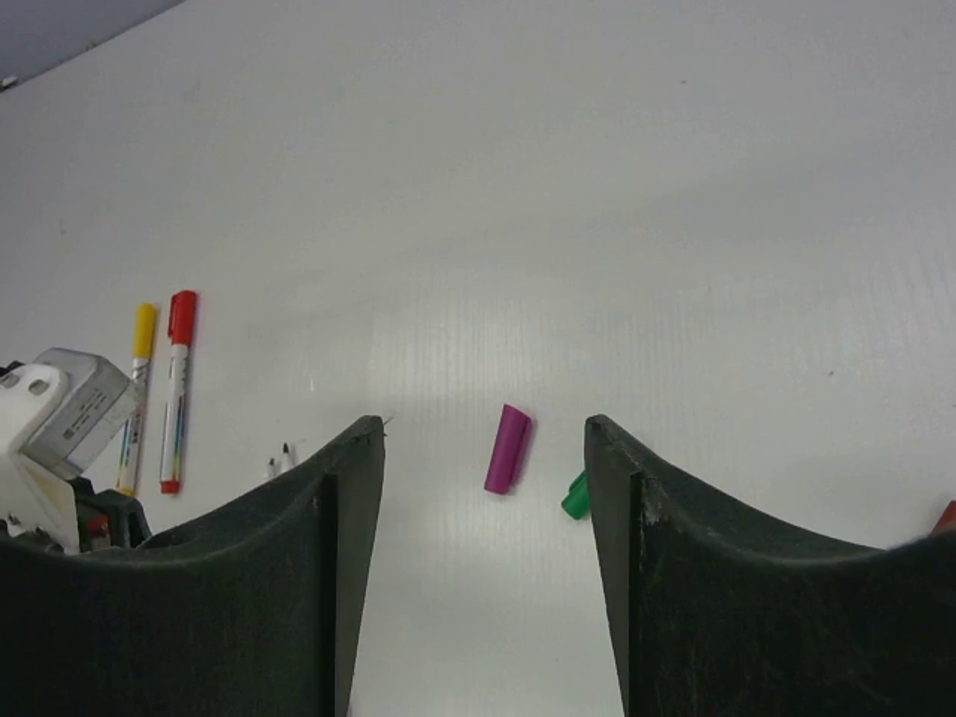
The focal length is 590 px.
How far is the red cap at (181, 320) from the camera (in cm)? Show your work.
Real size ≈ 4.0 cm
Endpoints: (179, 344), (184, 289)
Size in pixels = √((184 − 179)² + (344 − 289)²) = 55 px
Depth = focal length × real size ÷ size in pixels = 590 × 4.0 ÷ 55 = 42.9 cm
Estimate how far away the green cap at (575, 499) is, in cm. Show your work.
Real size ≈ 1.7 cm
Endpoints: (575, 478), (575, 519)
Size in pixels = 519 − 478 = 41 px
Depth = focal length × real size ÷ size in pixels = 590 × 1.7 ÷ 41 = 24.5 cm
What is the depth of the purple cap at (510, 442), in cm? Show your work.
Real size ≈ 4.0 cm
Endpoints: (498, 494), (518, 411)
Size in pixels = √((518 − 498)² + (494 − 411)²) = 85 px
Depth = focal length × real size ÷ size in pixels = 590 × 4.0 ÷ 85 = 27.8 cm
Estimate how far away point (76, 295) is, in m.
0.483
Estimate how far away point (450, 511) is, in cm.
28.8
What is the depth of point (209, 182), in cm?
44.5
